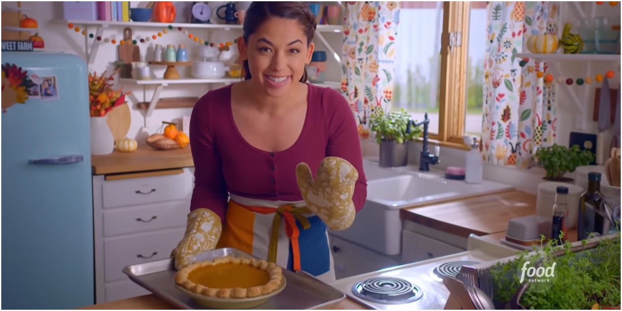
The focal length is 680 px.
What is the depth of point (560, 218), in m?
2.037
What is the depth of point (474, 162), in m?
3.004
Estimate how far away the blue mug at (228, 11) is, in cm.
371.5
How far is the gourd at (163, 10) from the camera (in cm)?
355.7
